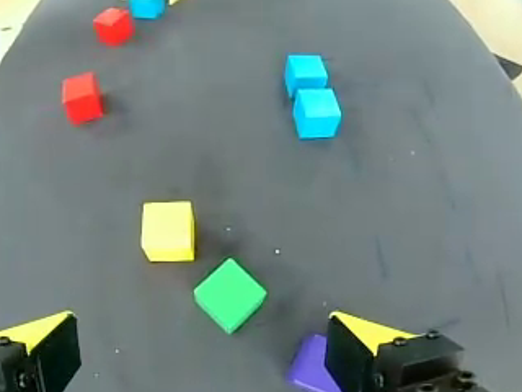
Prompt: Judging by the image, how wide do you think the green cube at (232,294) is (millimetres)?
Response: about 33 mm

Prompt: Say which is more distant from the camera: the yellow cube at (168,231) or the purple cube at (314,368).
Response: the yellow cube

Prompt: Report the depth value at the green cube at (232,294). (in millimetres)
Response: about 187 mm

